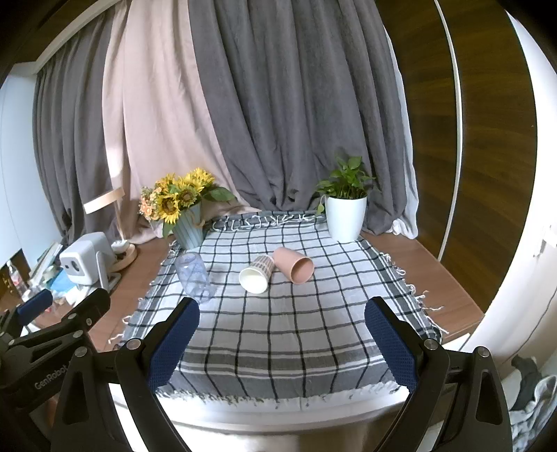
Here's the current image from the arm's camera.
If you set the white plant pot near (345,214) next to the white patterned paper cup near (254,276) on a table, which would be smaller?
the white patterned paper cup
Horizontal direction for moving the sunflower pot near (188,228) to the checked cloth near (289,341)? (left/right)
right
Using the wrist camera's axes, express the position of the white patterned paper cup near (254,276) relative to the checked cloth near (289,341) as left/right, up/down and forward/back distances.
left: 7.9 centimeters, up: 10.8 centimeters and forward: 11.6 centimeters
